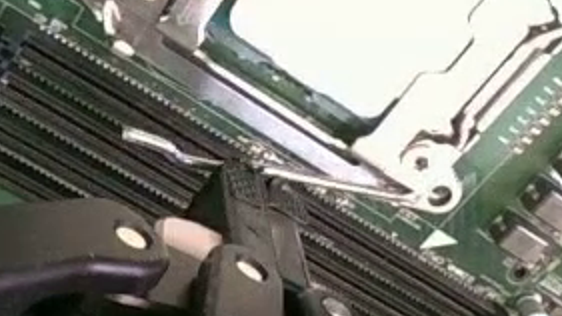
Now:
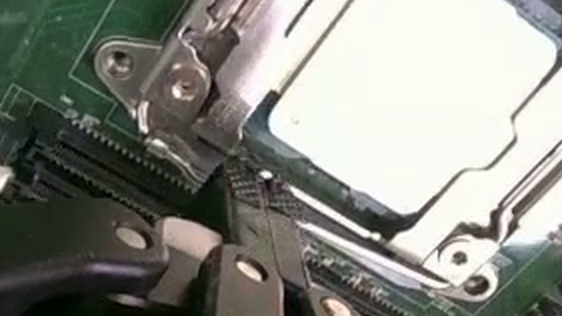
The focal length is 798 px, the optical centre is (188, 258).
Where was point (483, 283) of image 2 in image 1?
[446, 193]
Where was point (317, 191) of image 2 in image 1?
[280, 96]
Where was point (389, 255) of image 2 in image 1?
[352, 162]
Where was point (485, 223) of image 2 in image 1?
[446, 131]
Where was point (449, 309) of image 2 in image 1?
[413, 221]
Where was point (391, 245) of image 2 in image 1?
[354, 152]
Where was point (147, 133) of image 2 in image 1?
[112, 35]
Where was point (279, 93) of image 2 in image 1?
out of view
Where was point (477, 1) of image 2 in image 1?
out of view
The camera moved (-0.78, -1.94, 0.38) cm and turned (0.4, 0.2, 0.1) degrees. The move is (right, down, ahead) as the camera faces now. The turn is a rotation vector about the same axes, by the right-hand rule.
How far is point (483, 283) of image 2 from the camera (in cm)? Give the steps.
Match in image 1: (446, 193)
Lens distortion: small
Corrected for the turn = (446, 193) rotated by (-0.4, -0.2, -0.1) degrees = (443, 198)
Disparity in y = 198 - 283 = -85 px
Pixels from centre = 198 - 258 = -60 px
Depth = (focal length * move down - pixels from centre * move ahead) / disparity = (798 * (-1.94) - (-60) * 0.38) / (-85) = (-1548.12 - (-22.8)) / (-85) = -1525.32 / (-85) = 17.9 cm
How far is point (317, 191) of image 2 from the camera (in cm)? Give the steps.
Match in image 1: (280, 96)
Lens distortion: small
Corrected for the turn = (280, 96) rotated by (-0.4, -0.2, -0.1) degrees = (277, 102)
Disparity in y = 102 - 191 = -89 px
Pixels from centre = 102 - 258 = -156 px
Depth = (focal length * move down - pixels from centre * move ahead) / disparity = (798 * (-1.94) - (-156) * 0.38) / (-89) = (-1548.12 - (-59.28)) / (-89) = -1488.84 / (-89) = 16.7 cm
